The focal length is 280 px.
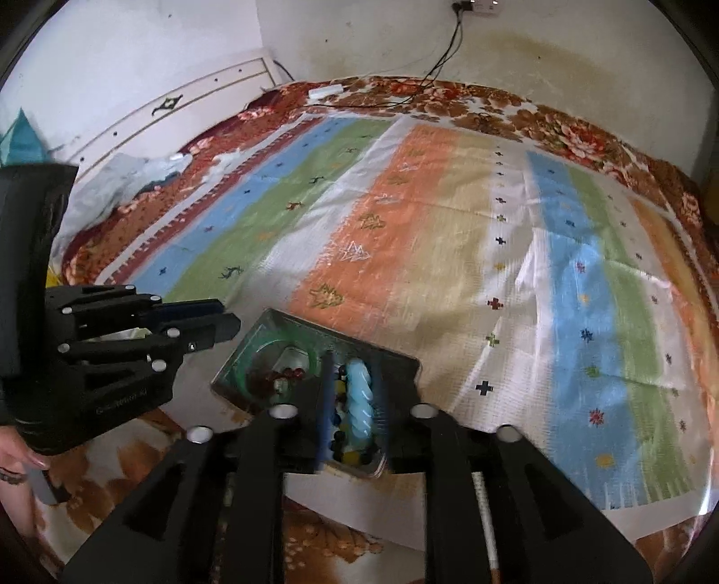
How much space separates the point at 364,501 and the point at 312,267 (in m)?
0.272

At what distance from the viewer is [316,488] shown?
189 millimetres

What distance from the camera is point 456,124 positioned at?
67.4cm

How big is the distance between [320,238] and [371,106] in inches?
27.62

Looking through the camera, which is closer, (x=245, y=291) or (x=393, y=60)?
(x=245, y=291)

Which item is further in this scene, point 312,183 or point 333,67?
point 333,67

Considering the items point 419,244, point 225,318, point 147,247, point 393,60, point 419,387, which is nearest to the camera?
point 225,318

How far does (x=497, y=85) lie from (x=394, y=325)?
3.408 feet

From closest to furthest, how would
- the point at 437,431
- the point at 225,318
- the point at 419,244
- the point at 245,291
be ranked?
1. the point at 437,431
2. the point at 225,318
3. the point at 245,291
4. the point at 419,244

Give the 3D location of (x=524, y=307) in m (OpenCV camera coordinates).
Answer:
(0.198, 0.015, 0.288)

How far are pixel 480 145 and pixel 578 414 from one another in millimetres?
628

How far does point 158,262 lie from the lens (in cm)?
37.6

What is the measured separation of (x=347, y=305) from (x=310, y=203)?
0.725ft

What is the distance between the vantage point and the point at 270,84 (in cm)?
100.1

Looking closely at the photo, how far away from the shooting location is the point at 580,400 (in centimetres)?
20.5

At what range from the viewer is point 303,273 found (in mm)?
343

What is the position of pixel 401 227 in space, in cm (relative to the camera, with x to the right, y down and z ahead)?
(6.1, -9.6, 39.0)

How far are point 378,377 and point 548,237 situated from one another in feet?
1.348

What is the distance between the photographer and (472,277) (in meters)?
0.323

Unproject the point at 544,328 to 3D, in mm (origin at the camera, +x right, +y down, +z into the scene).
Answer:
(216, 40, 267)

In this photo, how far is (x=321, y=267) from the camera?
34.9 cm

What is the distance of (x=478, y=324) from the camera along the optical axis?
27.9cm

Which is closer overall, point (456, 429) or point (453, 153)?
point (456, 429)
